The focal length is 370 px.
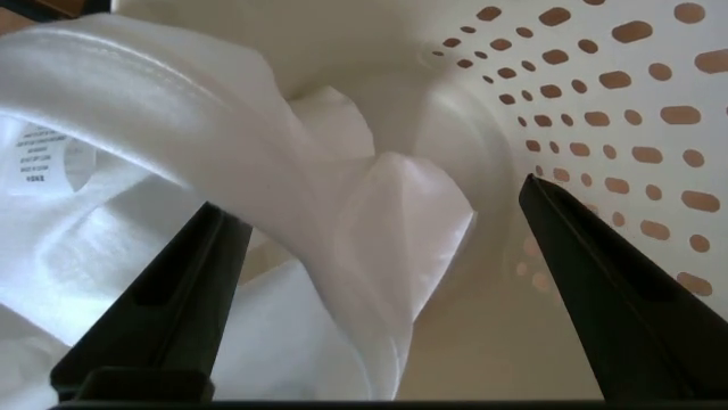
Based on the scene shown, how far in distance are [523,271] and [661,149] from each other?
0.638 feet

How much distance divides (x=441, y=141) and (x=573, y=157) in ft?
0.475

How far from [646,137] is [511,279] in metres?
0.208

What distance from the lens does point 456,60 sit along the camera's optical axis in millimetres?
384

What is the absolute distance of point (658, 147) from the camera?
272 mm

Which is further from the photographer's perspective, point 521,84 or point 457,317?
point 457,317

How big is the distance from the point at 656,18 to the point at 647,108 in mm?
72

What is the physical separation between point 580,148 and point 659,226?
0.092 metres

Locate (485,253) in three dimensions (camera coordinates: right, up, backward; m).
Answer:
(0.155, -0.059, -0.466)

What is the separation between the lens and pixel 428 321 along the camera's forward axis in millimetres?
439

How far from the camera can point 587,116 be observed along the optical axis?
31.4 cm

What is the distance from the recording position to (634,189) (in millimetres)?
308

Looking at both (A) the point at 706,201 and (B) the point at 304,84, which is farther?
(B) the point at 304,84

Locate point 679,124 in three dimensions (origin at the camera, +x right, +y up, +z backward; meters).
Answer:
(0.216, 0.056, -0.249)

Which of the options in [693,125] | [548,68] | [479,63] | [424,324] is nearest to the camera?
[693,125]

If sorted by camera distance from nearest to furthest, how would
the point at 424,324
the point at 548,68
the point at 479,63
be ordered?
the point at 548,68, the point at 479,63, the point at 424,324

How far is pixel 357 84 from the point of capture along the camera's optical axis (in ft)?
1.400

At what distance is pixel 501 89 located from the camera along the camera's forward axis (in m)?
0.382

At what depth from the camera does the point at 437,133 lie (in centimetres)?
44.5

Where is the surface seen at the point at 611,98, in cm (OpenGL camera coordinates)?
(19.1, 8.3, -28.1)

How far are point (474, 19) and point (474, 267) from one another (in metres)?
0.285

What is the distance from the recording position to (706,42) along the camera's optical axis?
0.204m

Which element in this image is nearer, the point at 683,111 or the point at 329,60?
the point at 683,111
